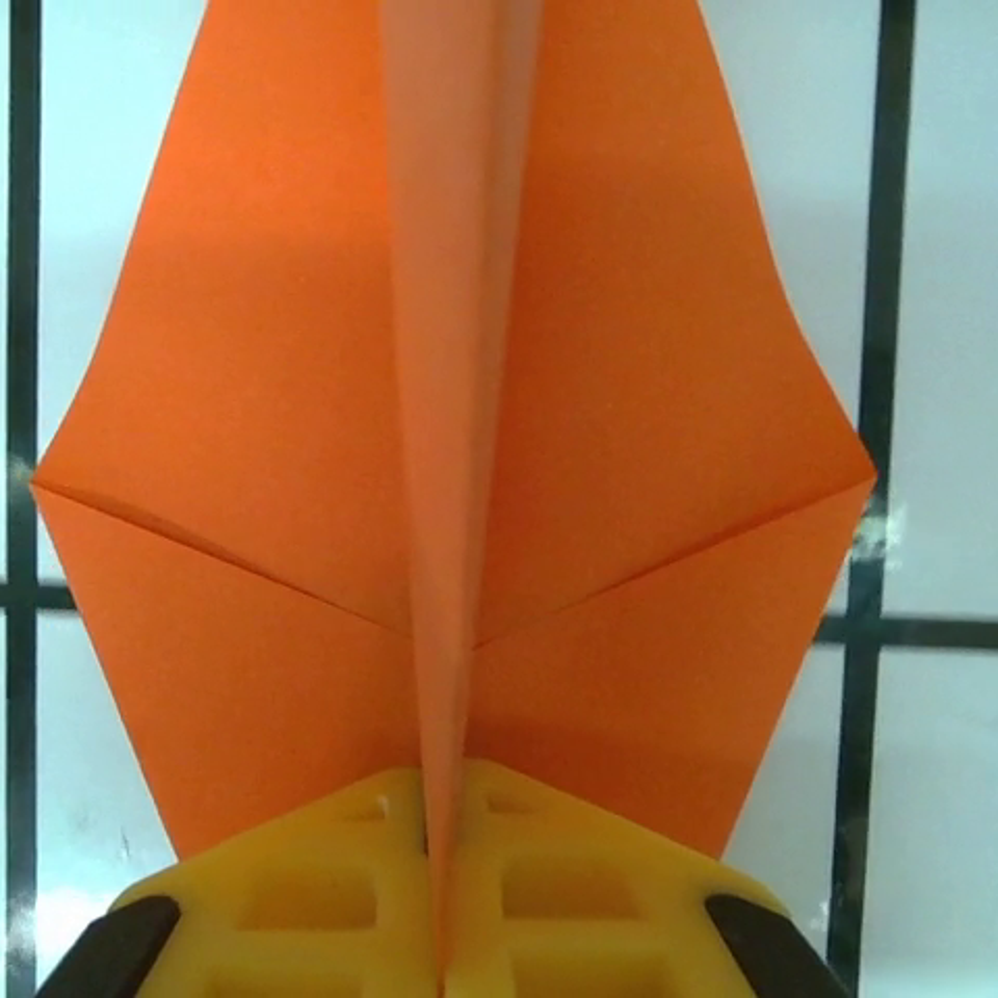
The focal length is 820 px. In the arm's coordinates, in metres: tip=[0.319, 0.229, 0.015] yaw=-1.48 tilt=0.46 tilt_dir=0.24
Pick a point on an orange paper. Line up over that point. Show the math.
Orange paper: pixel (454, 452)
Where the gripper would land: (439, 799)
Offset right in the picture ≈ 0.003 m
Offset up in the picture ≈ 0.040 m
Picture right, in the arm's axes = (cos(yaw), sin(yaw)) = (cos(-1.48), sin(-1.48)) = (0.091, -0.996)
Picture up, in the arm's axes = (-sin(yaw), cos(yaw)) = (0.996, 0.091)
Move = offset right × picture right + offset up × picture up = 0.003 × (0.091, -0.996) + 0.040 × (0.996, 0.091) = (0.040, 0.001) m
Goal = tip + move = (0.319, 0.229) + (0.040, 0.001) = (0.359, 0.230) m
Length of the move = √(0.040² + 0.001²) = 0.040 m
Lined up to begin with (within 0.02 m)? 0.040 ≥ 0.02, so no
